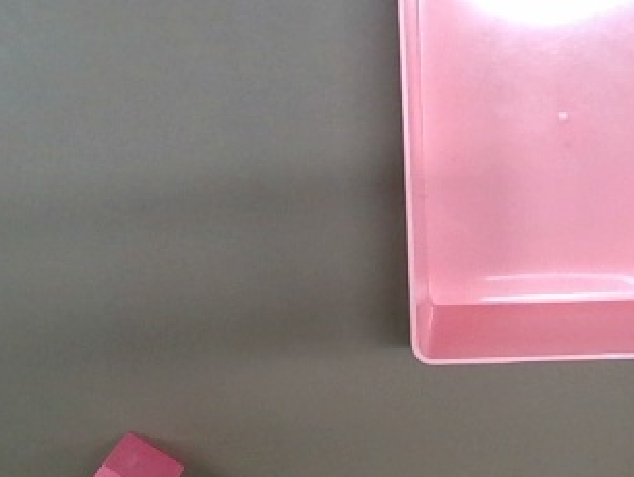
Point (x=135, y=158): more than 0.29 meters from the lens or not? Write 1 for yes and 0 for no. 1
